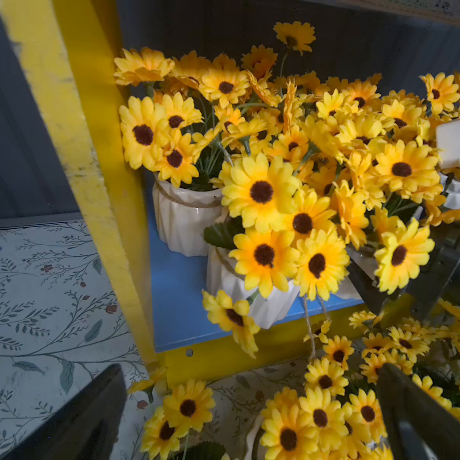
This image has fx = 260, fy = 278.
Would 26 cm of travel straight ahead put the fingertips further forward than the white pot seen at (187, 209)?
Yes.

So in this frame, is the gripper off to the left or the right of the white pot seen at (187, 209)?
Right.

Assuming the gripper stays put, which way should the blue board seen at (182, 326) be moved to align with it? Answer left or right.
Right.

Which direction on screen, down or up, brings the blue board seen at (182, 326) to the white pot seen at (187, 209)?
Up.

